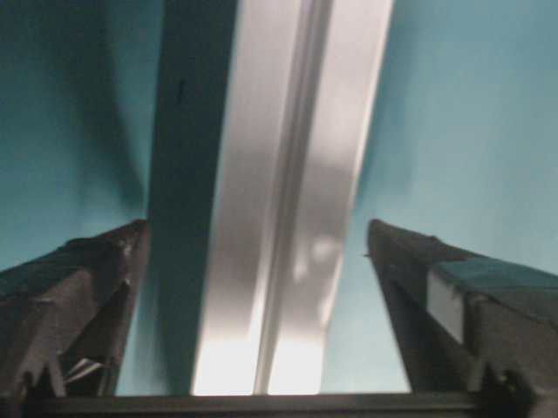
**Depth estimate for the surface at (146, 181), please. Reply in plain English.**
Depth: 17.5 centimeters.

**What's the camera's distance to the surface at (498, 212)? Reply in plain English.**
18.3 centimeters.

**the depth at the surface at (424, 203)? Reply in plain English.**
The depth is 18.1 centimeters.

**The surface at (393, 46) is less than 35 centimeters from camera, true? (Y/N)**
Y

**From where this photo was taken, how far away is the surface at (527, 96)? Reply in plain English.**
About 17.3 centimeters from the camera.

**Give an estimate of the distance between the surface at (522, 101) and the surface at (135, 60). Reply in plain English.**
Looks like 12.0 centimeters.

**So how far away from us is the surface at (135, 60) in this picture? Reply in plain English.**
It's roughly 16.5 centimeters from the lens.

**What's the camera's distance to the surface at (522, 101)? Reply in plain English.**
About 17.4 centimeters from the camera.

